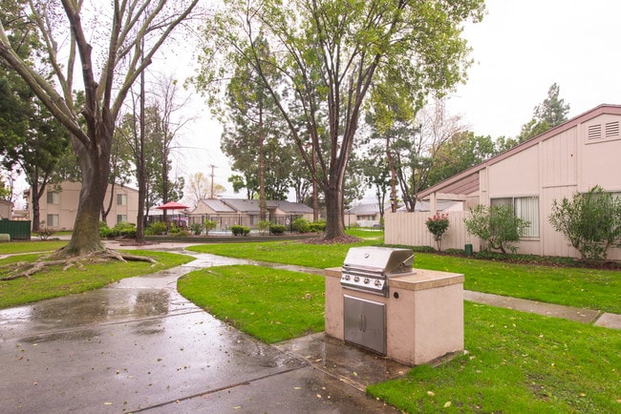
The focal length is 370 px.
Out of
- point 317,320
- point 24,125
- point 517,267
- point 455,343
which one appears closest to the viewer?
point 455,343

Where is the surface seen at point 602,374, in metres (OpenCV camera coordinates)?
(2.70, 1.55, 3.39)

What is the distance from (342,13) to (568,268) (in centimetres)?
1192

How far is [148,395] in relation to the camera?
3021mm

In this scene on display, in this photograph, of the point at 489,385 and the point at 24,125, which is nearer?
the point at 489,385

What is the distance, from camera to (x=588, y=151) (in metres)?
10.9

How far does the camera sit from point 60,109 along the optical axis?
1134 centimetres

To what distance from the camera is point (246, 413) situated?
8.95 ft

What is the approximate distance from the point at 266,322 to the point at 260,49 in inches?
635

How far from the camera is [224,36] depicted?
659 inches

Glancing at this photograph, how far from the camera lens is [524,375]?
3373 millimetres

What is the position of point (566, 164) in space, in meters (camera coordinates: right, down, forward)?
(7.90, -1.31, 11.33)

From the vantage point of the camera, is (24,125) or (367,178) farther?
(367,178)

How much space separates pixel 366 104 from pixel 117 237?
18.8 m

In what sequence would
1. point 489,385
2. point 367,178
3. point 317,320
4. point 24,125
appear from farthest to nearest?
1. point 367,178
2. point 24,125
3. point 317,320
4. point 489,385

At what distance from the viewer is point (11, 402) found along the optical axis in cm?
289

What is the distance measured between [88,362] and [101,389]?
0.78 meters

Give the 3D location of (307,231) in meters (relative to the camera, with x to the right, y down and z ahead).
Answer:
(-0.24, 1.78, 26.73)

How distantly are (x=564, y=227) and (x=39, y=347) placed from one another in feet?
40.8

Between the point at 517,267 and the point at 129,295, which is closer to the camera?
the point at 129,295

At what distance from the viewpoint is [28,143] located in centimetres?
2297

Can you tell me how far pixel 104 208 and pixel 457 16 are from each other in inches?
1580

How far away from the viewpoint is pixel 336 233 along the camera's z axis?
18.7 meters
